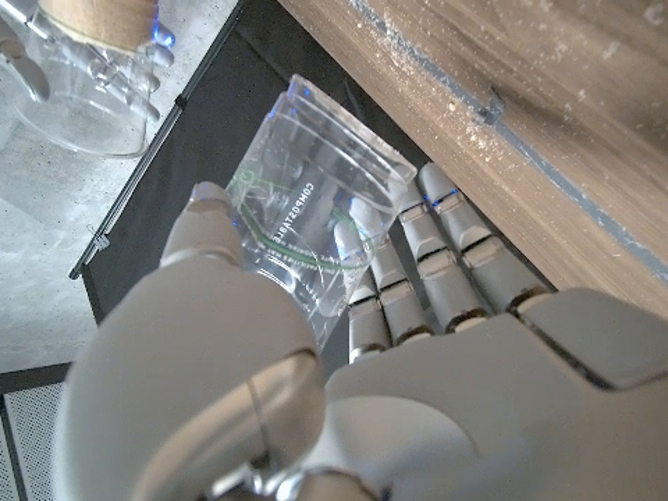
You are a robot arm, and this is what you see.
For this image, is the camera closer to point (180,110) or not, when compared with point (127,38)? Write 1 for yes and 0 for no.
0
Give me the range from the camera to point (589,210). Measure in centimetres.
Around 17.6 centimetres.
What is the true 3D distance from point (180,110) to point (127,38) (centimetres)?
approx 70.1 centimetres
